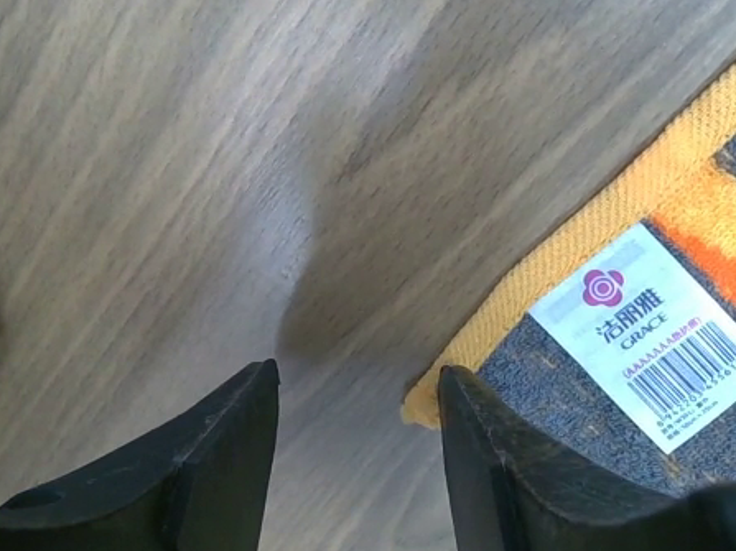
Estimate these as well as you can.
Please report the distance between the lens and the label at pixel <669, 338>. Reply in plain English.
The label at pixel <669, 338> appears at a camera distance of 5.6 inches.
Give me the direct distance from the label at pixel <669, 338> to the point at <713, 474>. Reply in plain English.
distance from the label at pixel <669, 338> to the point at <713, 474> is roughly 1.5 inches
At what distance from the camera does the point at <733, 328> appear? Reply in plain English.
The image puts the point at <733, 328> at a depth of 5.5 inches.
For this image, is the point at <713, 474> less than 3 inches away from the camera?
no
